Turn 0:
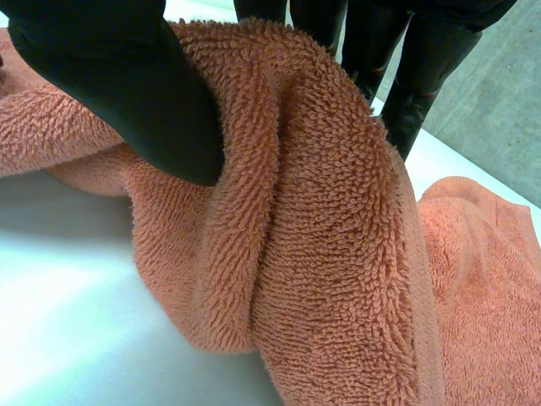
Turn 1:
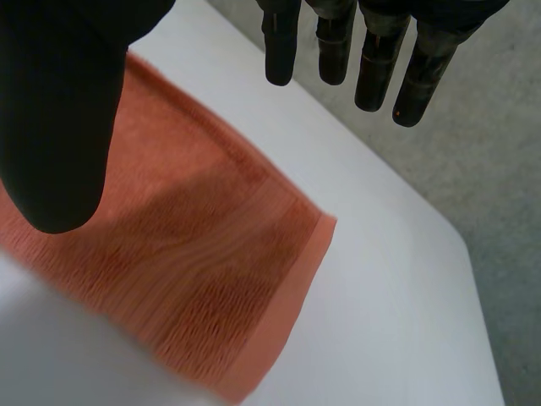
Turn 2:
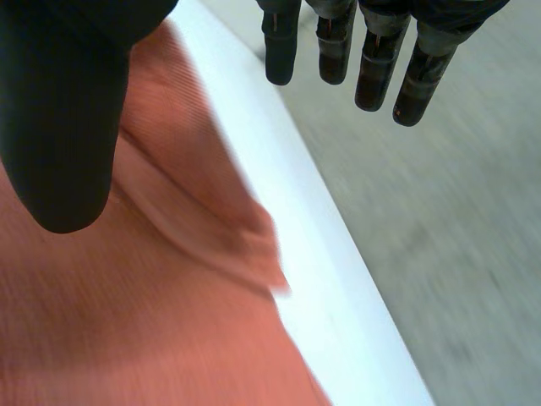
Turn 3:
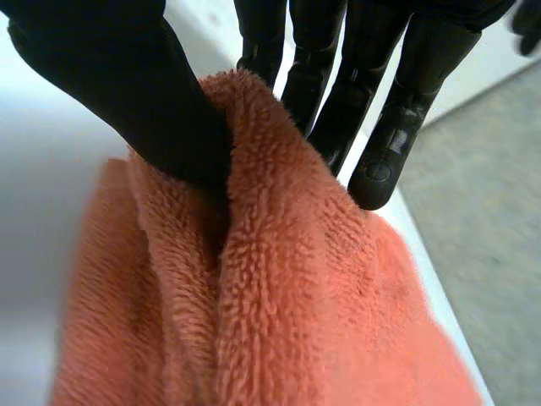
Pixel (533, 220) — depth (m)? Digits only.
0.570
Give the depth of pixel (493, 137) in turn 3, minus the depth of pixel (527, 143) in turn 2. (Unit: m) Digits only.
0.170
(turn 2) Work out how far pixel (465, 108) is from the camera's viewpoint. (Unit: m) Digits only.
0.575
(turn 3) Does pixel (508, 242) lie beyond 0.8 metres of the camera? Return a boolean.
false
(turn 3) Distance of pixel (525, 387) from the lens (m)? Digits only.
0.483
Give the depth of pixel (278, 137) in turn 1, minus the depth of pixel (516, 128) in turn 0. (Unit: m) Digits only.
-0.142
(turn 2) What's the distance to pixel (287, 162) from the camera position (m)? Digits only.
0.575
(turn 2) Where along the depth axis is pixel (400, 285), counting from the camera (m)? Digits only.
0.573
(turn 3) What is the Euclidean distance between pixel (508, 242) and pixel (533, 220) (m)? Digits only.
0.055
